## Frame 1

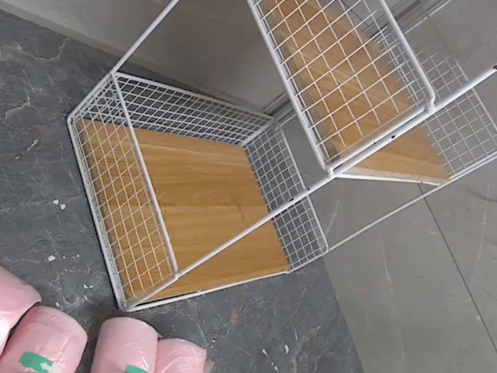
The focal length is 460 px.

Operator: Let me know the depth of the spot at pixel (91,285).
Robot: roughly 16.0 in
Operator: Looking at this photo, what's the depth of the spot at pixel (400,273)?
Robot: roughly 29.4 in
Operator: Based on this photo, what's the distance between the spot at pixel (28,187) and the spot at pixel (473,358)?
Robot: roughly 25.0 in
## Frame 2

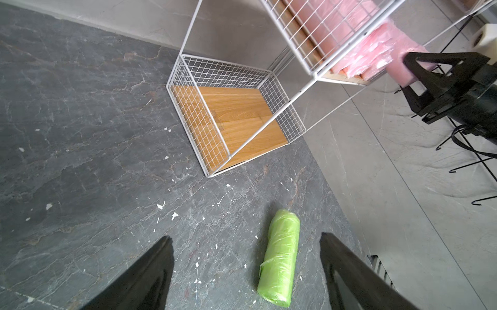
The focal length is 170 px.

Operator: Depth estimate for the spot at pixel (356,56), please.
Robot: roughly 7.7 in
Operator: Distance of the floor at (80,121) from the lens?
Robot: roughly 9.5 in
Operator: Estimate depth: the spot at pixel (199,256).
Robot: roughly 10.0 in
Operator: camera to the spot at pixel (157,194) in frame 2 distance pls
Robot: roughly 10.2 in
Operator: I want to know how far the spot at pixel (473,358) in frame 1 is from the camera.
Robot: roughly 26.3 in
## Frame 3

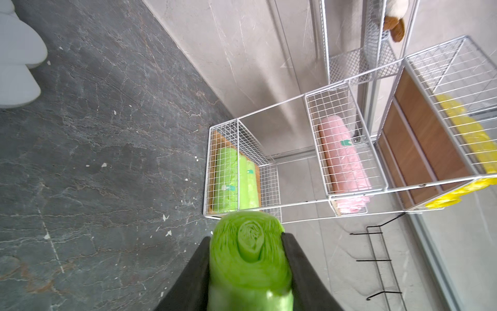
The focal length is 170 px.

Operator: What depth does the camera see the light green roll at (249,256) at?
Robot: roughly 2.9 in
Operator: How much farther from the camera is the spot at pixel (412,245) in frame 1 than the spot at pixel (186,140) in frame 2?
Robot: 16.2 in
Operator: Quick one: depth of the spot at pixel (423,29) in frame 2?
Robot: roughly 17.4 in
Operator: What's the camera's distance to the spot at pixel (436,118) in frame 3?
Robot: roughly 9.9 in
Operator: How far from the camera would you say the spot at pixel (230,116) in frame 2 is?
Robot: roughly 16.6 in
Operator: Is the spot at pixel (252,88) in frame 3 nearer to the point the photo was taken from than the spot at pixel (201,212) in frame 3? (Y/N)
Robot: N
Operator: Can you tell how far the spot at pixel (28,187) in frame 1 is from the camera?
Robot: roughly 15.8 in
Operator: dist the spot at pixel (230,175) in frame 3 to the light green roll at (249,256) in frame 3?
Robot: roughly 11.8 in
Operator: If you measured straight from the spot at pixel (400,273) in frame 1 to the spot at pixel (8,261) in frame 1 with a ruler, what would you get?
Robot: roughly 23.4 in
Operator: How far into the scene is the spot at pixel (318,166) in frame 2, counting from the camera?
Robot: roughly 23.8 in
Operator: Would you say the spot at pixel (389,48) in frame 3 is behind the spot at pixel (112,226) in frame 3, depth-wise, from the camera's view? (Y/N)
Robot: Y
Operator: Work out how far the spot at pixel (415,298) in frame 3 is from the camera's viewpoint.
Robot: roughly 19.4 in
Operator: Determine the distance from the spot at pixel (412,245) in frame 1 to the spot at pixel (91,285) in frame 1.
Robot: roughly 20.8 in
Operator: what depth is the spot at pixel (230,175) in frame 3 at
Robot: roughly 14.7 in
